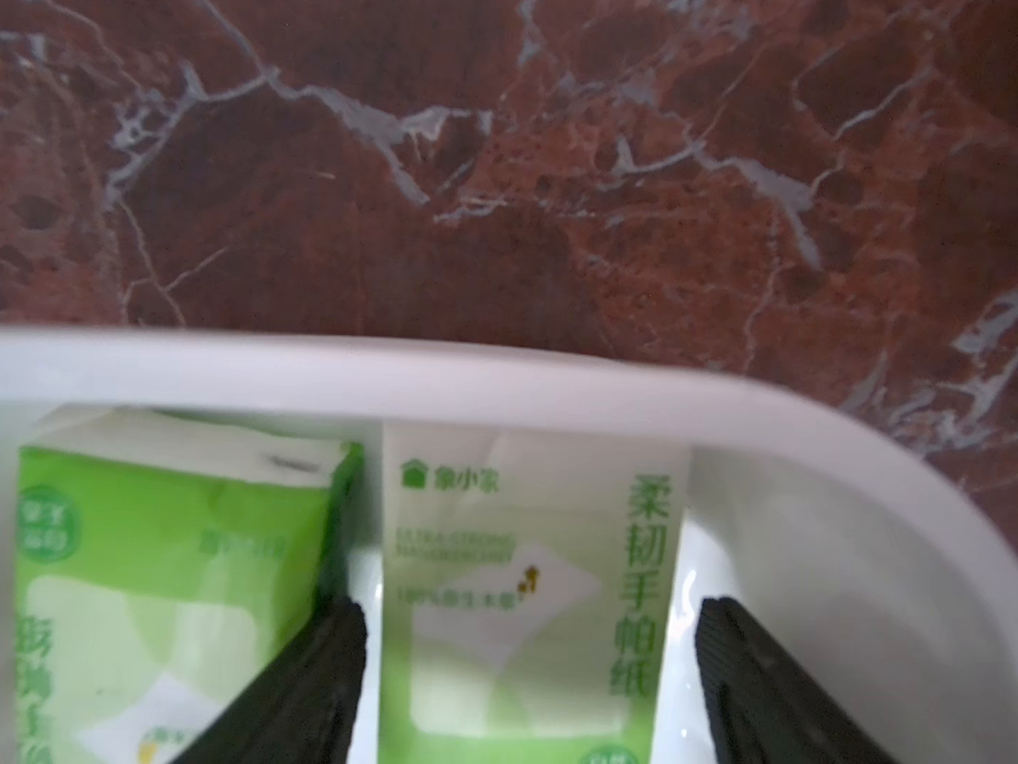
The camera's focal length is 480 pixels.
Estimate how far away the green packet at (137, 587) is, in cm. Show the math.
Real size ≈ 5.1 cm
Edge pixels: (16, 586), (316, 589)
Size in the image = sqrt((316 - 16)^2 + (589 - 586)^2) = 300 px
Depth = focal length * real size / size in the image = 480 * 5.1 / 300 = 8.2 cm
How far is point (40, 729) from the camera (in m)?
0.085
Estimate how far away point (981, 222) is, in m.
0.106
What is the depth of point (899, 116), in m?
0.102
